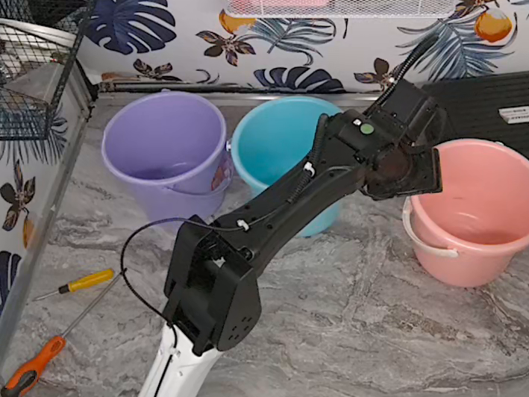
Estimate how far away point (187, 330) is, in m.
0.594
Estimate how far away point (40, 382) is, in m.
0.857
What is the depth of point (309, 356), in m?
0.884
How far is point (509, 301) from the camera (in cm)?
94.3
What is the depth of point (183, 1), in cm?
108.4
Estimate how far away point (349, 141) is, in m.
0.647
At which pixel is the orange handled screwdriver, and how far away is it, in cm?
(24, 380), 83.6 cm
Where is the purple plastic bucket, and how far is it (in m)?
(171, 148), 0.940 m
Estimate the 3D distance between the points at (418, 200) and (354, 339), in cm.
25.2
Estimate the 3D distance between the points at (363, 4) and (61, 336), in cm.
72.7
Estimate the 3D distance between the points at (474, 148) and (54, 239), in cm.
76.8
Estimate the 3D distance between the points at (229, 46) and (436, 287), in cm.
64.4
